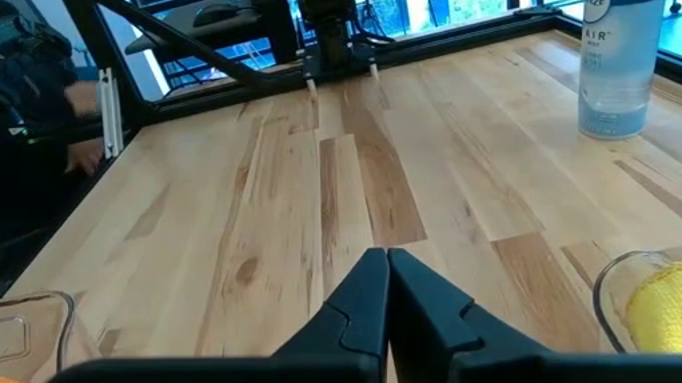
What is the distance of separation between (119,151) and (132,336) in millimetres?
431

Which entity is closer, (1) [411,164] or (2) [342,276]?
(2) [342,276]

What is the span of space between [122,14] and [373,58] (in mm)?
395

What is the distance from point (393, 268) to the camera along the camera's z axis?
92mm

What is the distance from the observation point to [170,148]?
653 mm

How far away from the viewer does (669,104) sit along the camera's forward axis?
0.437 metres

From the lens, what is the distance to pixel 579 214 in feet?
1.097

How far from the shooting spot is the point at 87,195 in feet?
1.887

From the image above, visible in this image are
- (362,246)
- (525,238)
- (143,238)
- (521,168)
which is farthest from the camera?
(143,238)

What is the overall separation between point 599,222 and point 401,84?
39.8cm

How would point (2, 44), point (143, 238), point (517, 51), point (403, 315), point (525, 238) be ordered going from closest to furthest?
point (403, 315)
point (525, 238)
point (143, 238)
point (517, 51)
point (2, 44)

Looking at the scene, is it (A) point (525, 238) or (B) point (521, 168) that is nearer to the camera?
(A) point (525, 238)

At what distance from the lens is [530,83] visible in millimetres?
557

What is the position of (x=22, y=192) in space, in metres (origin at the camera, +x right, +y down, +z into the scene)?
(-0.567, 0.002, 0.777)

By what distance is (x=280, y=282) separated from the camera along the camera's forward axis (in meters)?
0.349

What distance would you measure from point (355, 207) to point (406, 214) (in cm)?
5.2

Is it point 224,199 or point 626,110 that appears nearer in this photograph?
point 626,110

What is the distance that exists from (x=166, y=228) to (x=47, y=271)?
12.1 centimetres

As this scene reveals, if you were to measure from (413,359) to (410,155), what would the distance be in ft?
1.329

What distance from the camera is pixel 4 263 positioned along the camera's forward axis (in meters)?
0.460

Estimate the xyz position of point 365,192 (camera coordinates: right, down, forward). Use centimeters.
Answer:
(2.4, 0.1, 43.1)

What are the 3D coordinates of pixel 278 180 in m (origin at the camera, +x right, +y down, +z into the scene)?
(-0.070, -0.012, 0.493)

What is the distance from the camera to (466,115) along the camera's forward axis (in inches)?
20.54
